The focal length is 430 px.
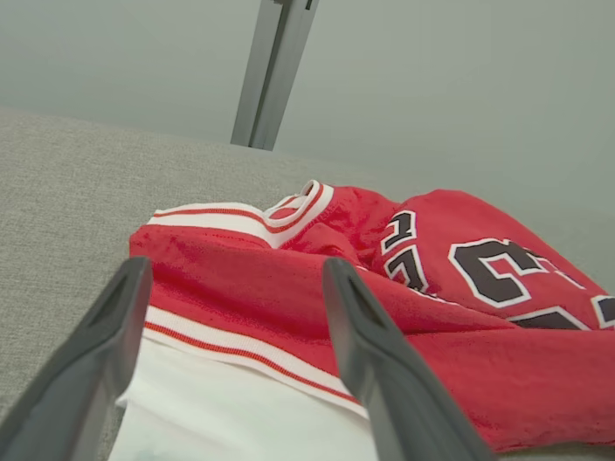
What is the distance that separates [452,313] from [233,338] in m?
0.104

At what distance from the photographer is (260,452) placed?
0.168 m

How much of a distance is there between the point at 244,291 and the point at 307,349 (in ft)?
0.141

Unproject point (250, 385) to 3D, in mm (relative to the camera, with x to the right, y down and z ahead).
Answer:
(-26, 71, 189)

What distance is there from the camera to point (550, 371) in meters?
0.205

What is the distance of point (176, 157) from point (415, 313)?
236 mm

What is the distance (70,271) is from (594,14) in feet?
2.894

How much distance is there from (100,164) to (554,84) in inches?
31.54

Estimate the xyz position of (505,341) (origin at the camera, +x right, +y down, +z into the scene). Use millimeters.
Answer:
(87, 50, 206)

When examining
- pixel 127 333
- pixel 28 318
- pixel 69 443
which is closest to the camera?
pixel 69 443

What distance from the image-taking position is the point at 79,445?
0.058 metres

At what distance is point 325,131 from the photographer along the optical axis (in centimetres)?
75.8

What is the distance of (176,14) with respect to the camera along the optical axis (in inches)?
23.09

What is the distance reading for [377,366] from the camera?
3.07 inches

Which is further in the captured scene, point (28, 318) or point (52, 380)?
point (28, 318)

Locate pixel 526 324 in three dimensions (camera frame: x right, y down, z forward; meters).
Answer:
(0.102, 0.045, 0.221)

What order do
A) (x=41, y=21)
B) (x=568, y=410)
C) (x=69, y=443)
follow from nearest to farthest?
(x=69, y=443), (x=568, y=410), (x=41, y=21)

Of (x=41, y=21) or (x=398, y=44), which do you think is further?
(x=398, y=44)

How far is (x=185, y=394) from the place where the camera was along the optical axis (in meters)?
0.174

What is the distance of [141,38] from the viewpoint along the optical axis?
590 millimetres

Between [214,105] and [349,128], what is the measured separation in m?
0.238

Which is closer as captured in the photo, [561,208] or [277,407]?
[277,407]

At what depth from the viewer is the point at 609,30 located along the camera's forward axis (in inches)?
31.09
